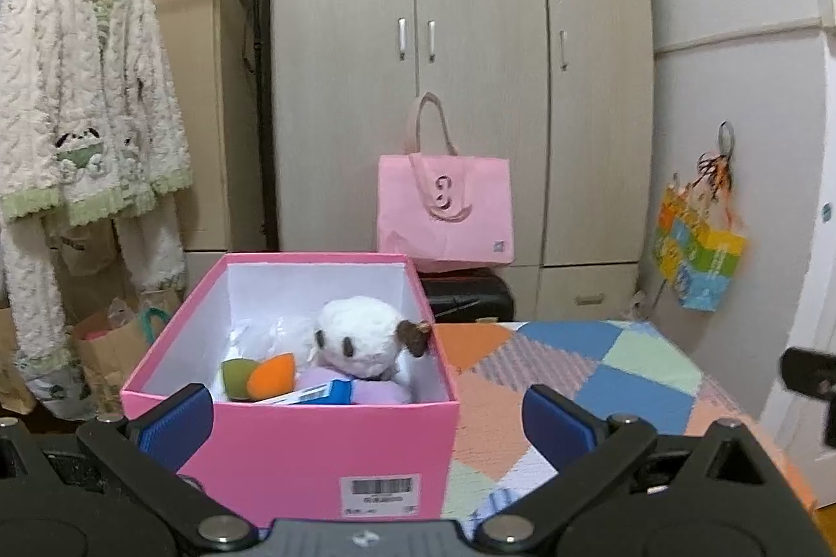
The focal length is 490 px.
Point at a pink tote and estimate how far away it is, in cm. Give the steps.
Pixel: (445, 210)
Edge pixels: (378, 184), (509, 179)
Size in the image = √((509 − 378)² + (184 − 179)²) = 131 px
Actual size ≈ 30.9 cm
Distance from the camera = focal length × actual size / size in the image = 490 × 30.9 / 131 = 115.6 cm
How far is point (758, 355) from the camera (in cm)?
75.0
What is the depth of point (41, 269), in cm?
81.9
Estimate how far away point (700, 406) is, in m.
0.400
